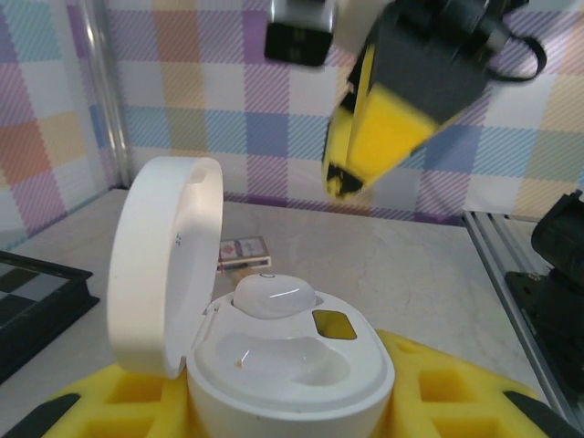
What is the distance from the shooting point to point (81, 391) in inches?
2.40

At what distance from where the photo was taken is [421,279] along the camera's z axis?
494mm

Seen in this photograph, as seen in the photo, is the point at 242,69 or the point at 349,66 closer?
the point at 349,66

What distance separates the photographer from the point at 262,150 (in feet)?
2.422

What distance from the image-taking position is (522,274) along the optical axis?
496 millimetres

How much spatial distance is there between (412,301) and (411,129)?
34.2 centimetres

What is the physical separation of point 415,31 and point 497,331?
0.363 metres

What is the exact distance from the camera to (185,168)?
6.3 centimetres

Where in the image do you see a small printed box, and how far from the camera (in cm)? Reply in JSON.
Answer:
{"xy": [243, 251], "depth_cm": 51.6}

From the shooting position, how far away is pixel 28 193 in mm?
602

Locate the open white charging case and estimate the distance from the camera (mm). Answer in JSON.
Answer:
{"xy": [283, 365], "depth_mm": 62}

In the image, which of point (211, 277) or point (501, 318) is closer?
point (211, 277)

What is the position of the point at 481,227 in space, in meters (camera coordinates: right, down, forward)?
(0.348, 0.013, 0.637)

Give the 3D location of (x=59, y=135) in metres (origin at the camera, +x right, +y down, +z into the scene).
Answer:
(-0.420, -0.157, 0.656)

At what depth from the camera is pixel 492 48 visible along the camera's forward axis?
0.577 feet

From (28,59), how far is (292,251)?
0.531 m

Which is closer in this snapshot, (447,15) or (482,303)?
(447,15)

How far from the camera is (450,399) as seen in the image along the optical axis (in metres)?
0.068

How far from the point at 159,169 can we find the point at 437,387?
0.066 metres
